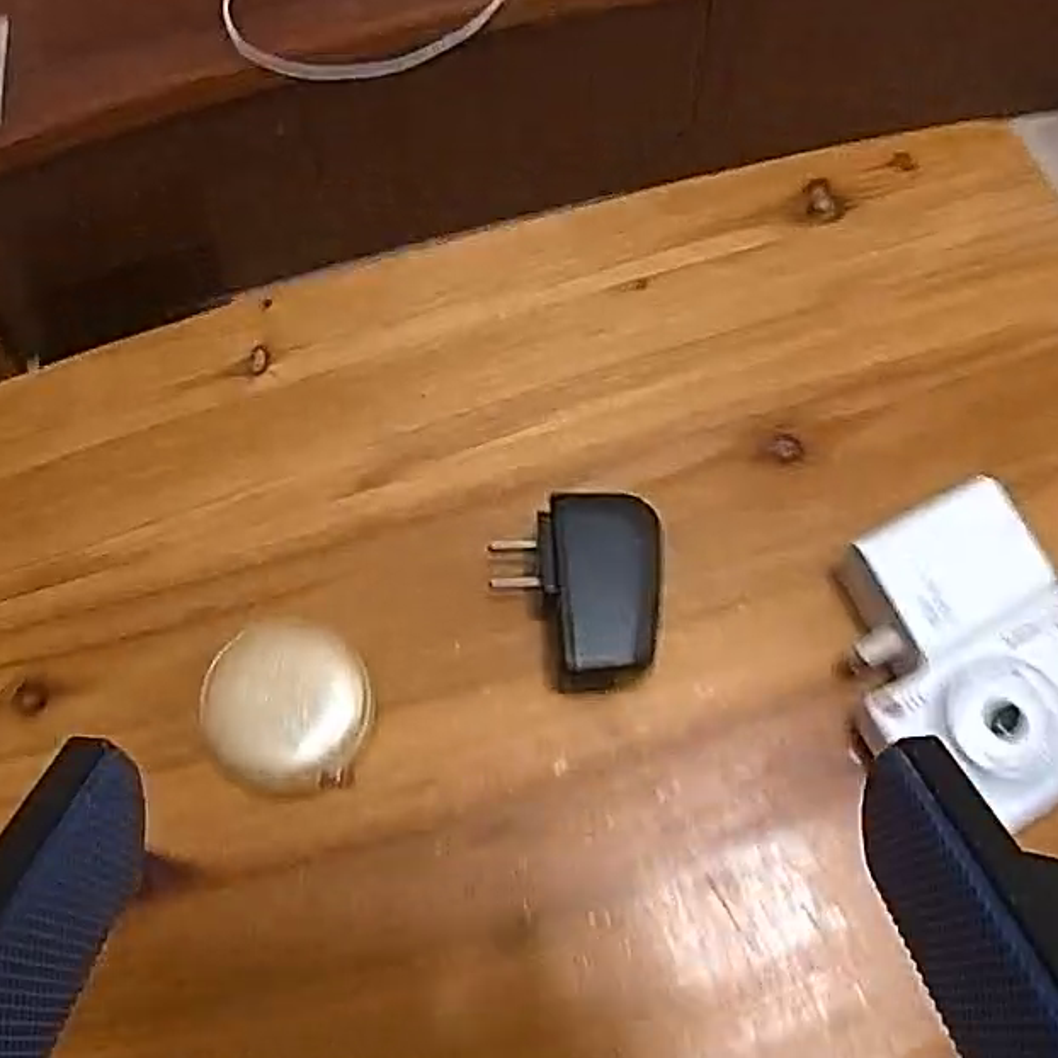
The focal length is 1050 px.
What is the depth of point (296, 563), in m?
0.325
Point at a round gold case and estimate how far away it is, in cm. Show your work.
Position in the image: (286, 706)
Endpoints: (245, 789), (326, 627)
Size in pixels = √((326 − 245)² + (789 − 627)²) = 181 px
Real size ≈ 5.3 cm
Distance from the camera = focal length × real size / size in pixels = 1050 × 5.3 / 181 = 30.7 cm
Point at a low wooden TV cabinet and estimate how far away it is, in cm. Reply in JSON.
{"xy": [660, 14], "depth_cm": 90.0}
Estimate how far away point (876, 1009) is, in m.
0.252
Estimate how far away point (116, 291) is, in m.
1.072
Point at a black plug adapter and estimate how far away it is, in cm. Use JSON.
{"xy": [597, 589], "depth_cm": 29.1}
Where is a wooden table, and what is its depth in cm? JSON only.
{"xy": [422, 966], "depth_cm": 26.8}
